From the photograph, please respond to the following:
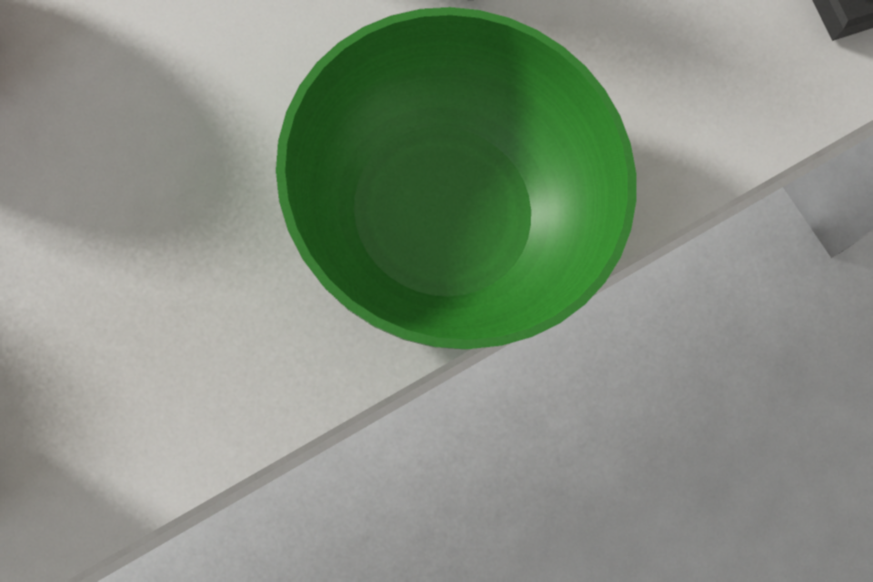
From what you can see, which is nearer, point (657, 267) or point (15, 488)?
point (15, 488)

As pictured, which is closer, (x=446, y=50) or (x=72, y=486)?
(x=72, y=486)

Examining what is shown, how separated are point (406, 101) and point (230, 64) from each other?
0.065 m

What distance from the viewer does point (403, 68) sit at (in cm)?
44.3

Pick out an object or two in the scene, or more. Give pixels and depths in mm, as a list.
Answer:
- bowl [456,178]: 453 mm

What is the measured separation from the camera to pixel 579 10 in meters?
0.483

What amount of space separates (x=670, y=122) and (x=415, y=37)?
10.5 centimetres

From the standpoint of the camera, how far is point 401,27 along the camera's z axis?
0.428 m

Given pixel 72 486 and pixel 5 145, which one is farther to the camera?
pixel 5 145

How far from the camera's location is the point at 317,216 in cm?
42.9

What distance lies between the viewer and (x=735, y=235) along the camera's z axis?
1.194m

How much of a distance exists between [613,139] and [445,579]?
708 millimetres

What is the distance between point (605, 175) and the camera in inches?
17.07

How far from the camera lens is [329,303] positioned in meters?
0.438

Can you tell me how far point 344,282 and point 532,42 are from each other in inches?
4.07

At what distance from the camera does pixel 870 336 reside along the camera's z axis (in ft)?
3.887

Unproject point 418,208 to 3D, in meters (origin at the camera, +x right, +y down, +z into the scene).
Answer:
(-0.006, -0.029, 0.448)

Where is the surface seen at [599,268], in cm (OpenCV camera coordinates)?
(5.3, -0.7, 41.4)
